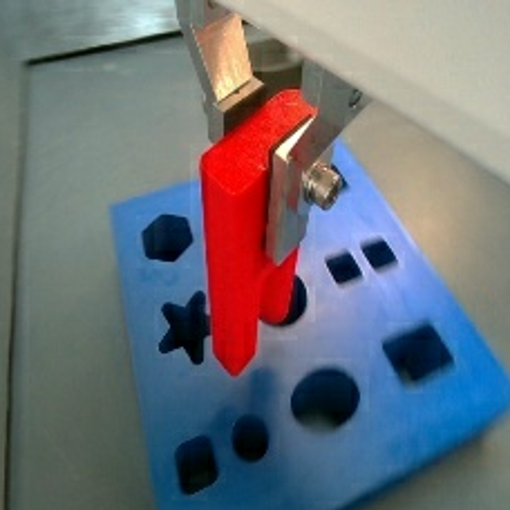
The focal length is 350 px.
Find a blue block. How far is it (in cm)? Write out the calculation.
Position in the image: (381, 374)
Edges: (138, 395), (463, 313)
Size in pixels = sqrt((463 - 138)**2 + (395 - 313)**2) = 335 px
Actual size ~ 22.8 cm
Depth = focal length * actual size / size in pixels = 350 * 22.8 / 335 = 23.8 cm
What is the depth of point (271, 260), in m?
0.150
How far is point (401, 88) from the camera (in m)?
0.067
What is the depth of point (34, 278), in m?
0.327
